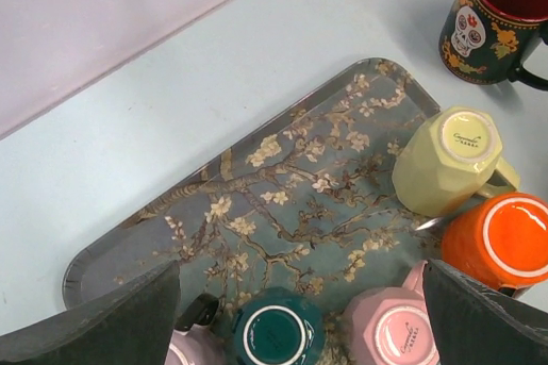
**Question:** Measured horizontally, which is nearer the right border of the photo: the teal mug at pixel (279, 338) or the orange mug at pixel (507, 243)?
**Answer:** The orange mug

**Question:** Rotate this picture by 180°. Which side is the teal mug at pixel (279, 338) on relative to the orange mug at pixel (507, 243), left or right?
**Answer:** Right

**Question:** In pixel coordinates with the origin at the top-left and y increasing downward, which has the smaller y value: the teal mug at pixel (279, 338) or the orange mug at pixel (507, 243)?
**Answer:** The orange mug

